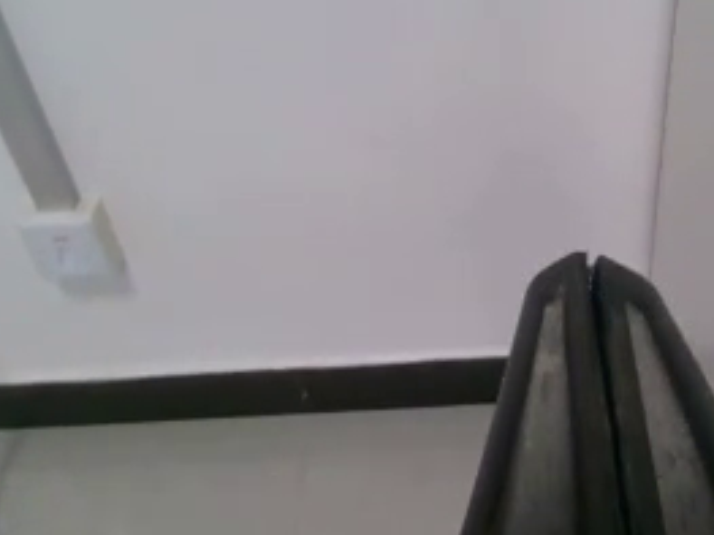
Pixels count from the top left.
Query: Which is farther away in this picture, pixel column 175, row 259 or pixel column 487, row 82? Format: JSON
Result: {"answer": "pixel column 175, row 259"}
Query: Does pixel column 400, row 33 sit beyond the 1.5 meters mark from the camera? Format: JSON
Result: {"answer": false}
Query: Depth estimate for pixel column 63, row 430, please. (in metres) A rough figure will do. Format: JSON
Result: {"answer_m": 0.97}
